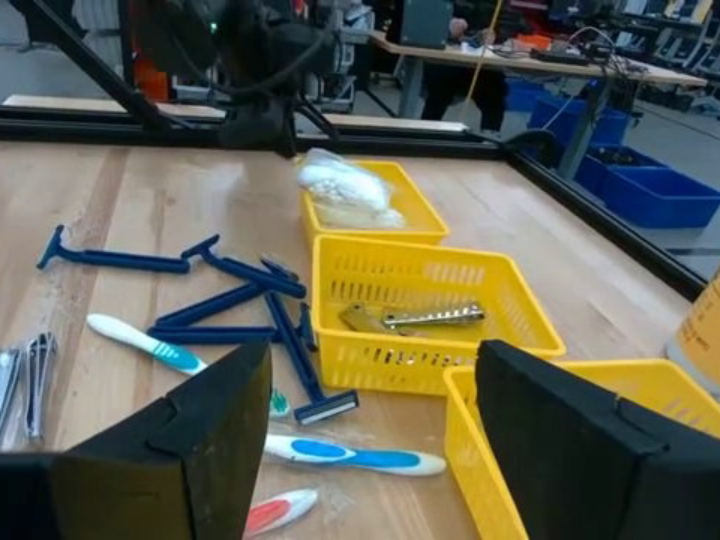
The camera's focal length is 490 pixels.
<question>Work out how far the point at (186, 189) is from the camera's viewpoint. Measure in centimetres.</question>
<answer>51.1 centimetres</answer>
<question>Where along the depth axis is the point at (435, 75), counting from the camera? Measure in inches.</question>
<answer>101.0 inches</answer>
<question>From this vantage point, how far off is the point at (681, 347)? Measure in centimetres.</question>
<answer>38.7 centimetres</answer>
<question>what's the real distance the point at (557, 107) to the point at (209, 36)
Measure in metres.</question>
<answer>3.401 metres</answer>
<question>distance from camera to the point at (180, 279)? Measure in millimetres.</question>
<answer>378 millimetres</answer>
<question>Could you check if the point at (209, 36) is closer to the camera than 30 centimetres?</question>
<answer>no</answer>
